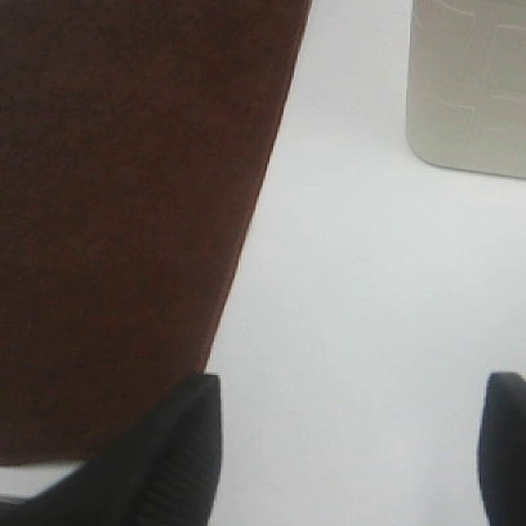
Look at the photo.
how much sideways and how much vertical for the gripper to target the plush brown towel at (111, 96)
17.3 cm to the left and 0.8 cm up in the end effector's frame.
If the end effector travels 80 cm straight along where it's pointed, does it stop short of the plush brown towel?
No.
